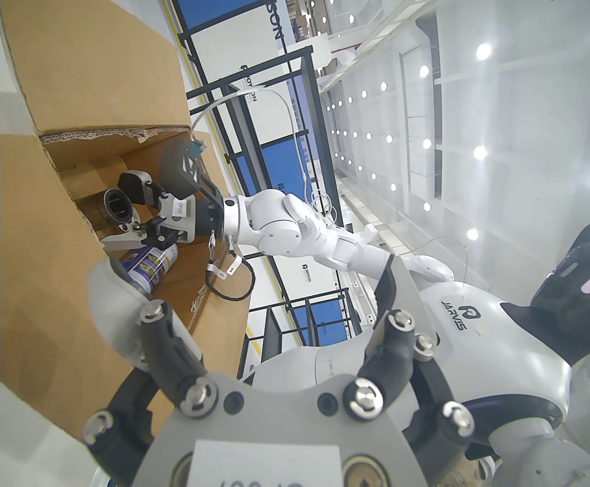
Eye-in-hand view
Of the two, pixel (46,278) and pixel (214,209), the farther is pixel (214,209).
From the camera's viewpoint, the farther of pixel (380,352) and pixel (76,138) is pixel (76,138).
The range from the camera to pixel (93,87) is 18.3 cm.
